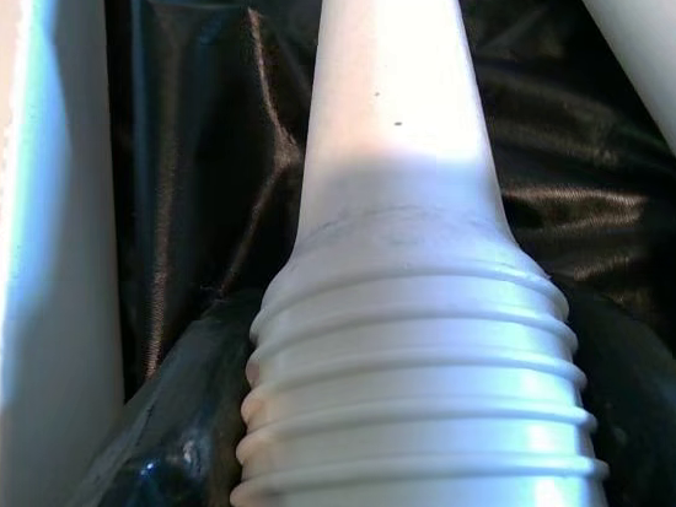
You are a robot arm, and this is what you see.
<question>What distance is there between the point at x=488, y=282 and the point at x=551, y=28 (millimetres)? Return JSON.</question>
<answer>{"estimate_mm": 72}</answer>
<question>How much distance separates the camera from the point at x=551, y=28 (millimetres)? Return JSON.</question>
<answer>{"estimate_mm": 104}</answer>
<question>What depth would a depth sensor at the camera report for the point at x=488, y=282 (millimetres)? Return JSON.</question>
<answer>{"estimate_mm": 62}</answer>
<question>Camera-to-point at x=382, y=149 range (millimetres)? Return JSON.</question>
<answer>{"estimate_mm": 76}</answer>
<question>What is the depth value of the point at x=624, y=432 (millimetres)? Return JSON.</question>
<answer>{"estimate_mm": 60}</answer>
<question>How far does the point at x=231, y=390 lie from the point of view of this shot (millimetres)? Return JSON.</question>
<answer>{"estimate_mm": 65}</answer>
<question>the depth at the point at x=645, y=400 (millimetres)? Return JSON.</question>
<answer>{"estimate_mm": 58}</answer>
